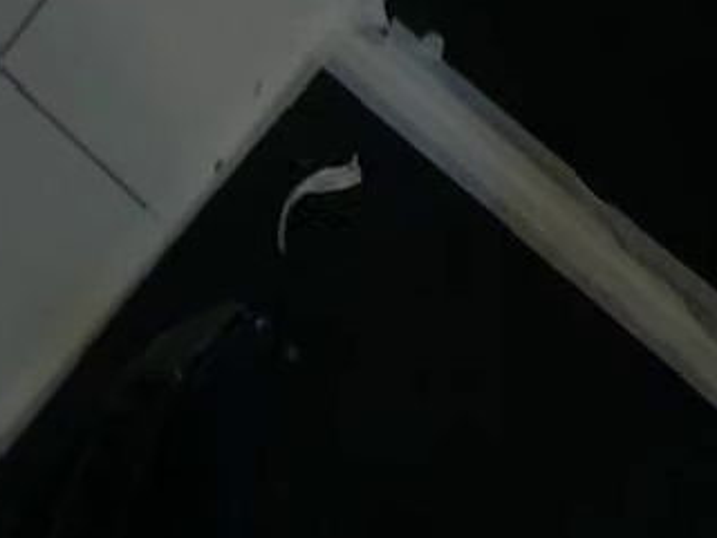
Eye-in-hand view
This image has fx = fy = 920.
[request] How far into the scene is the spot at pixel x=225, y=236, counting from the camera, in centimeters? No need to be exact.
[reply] 69cm
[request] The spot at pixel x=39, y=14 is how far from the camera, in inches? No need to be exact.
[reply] 28in
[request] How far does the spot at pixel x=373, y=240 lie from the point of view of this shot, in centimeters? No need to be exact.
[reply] 66cm
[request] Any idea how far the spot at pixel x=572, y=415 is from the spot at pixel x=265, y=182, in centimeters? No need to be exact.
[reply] 28cm
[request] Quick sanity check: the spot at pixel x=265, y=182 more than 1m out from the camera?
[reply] No
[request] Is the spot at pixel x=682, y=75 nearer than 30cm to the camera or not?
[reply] No
